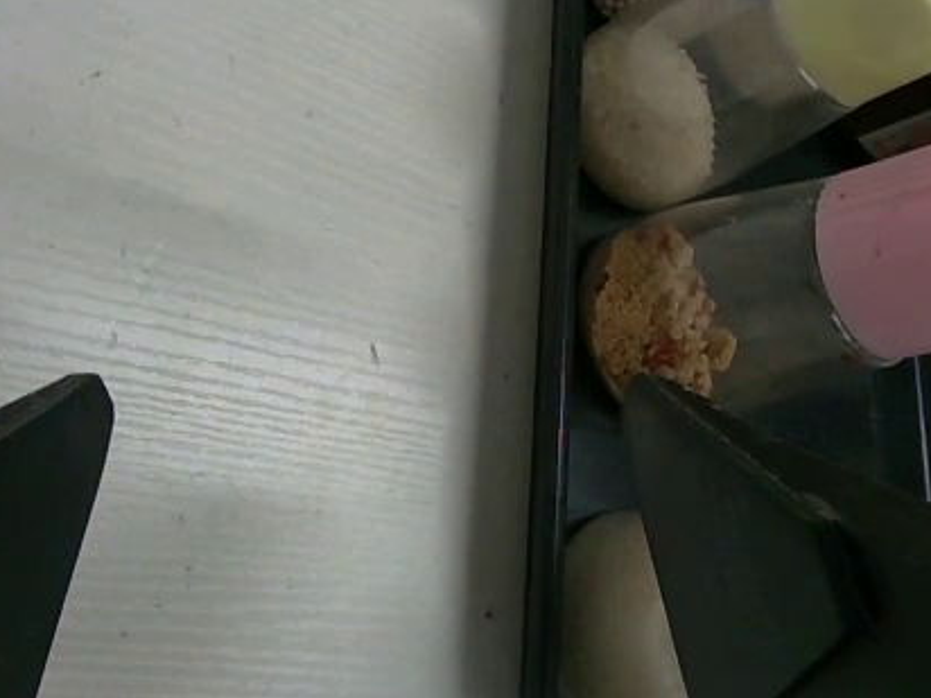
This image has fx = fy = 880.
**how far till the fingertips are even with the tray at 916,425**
10.6 cm

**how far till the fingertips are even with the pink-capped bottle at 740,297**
6.1 cm

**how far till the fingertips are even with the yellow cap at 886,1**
10.0 cm

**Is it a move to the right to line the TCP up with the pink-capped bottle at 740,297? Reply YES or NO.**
YES

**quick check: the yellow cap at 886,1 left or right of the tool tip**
right

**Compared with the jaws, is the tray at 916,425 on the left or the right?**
right

